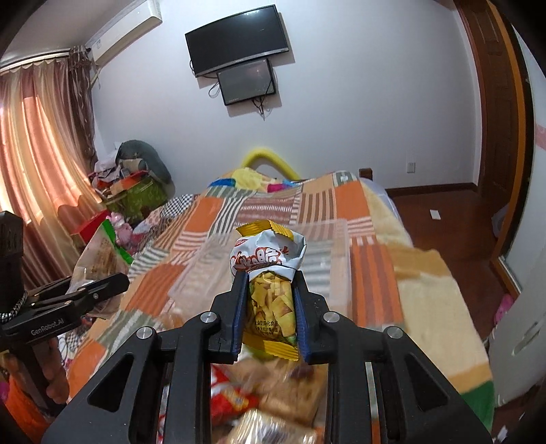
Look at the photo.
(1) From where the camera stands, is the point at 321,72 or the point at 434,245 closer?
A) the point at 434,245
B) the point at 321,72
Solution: A
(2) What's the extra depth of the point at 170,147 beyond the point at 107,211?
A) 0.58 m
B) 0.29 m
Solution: A
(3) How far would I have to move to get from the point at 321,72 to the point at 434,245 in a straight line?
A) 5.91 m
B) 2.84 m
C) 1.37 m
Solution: C
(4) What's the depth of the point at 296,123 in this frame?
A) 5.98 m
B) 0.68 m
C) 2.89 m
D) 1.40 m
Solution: D
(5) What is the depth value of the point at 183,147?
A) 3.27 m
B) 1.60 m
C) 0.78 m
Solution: B
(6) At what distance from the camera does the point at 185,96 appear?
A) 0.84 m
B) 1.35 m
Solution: B
